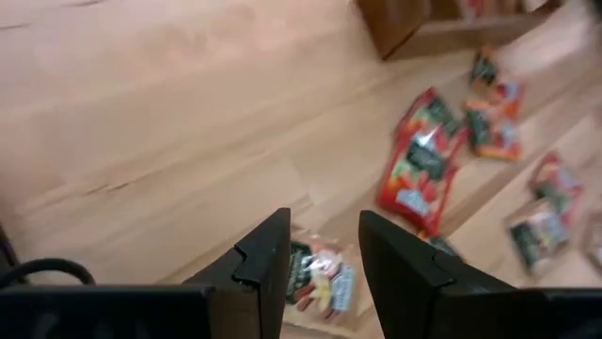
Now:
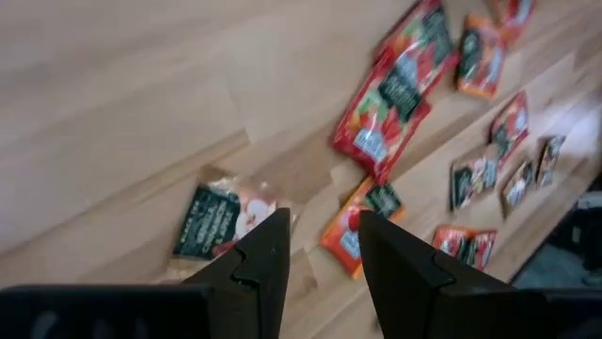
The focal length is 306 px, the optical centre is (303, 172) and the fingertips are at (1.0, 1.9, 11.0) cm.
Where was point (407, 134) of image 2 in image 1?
[445, 192]
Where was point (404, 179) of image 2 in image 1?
[458, 235]
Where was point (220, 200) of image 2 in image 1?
[296, 248]
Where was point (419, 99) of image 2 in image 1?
[445, 163]
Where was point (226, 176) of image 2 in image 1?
[298, 229]
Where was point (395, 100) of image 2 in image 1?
[423, 165]
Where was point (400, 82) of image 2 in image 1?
[423, 152]
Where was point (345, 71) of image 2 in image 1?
[376, 148]
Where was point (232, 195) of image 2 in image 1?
[305, 245]
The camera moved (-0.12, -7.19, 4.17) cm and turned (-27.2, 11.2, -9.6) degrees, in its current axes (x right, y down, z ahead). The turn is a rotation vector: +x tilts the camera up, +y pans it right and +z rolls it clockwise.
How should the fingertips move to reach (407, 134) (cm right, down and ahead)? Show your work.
In image 1: (445, 192)
Lens distortion: small
With the camera's turn undone = (445, 192) rotated by (27.2, -11.2, 9.6) degrees = (391, 63)
Parallax in y = 63 − 134 = -71 px
Pixels from centre = 63 − 172 = -109 px
Depth = (focal length × move down − pixels from centre × move ahead) / parallax = (306 × (-7.19) − (-109) × 4.17) / (-71) = (-2200.14 − (-454.53)) / (-71) = -1745.61 / (-71) = 24.6 cm
Right of the camera = (x − centre x) × depth / focal length = (407 − 303) × 24.6 / 306 = 8.4 cm
Down from the camera = (y − centre y) × depth / focal length = (134 − 172) × 24.6 / 306 = -3.1 cm
Offset = (right, down, depth) − fingertips = (8.4, -3.1, 24.6) − (1.0, 1.9, 11.0) = (7.4, -5.0, 13.6) cm
Between the fingers? no
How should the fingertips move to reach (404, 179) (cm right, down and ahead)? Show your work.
In image 1: (458, 235)
Lens distortion: small
With the camera's turn undone = (458, 235) rotated by (27.2, -11.2, 9.6) degrees = (389, 107)
Parallax in y = 107 − 179 = -72 px
Pixels from centre = 107 − 172 = -65 px
Depth = (focal length × move down − pixels from centre × move ahead) / parallax = (306 × (-7.19) − (-65) × 4.17) / (-72) = (-2200.14 − (-271.05)) / (-72) = -1929.09 / (-72) = 26.8 cm
Right of the camera ≈ 9.0 cm
Down from the camera ≈ 0.6 cm
Offset = (right, down, depth) − fingertips = (9.0, 0.6, 26.8) − (1.0, 1.9, 11.0) = (8.0, -1.3, 15.8) cm
Between the fingers? no
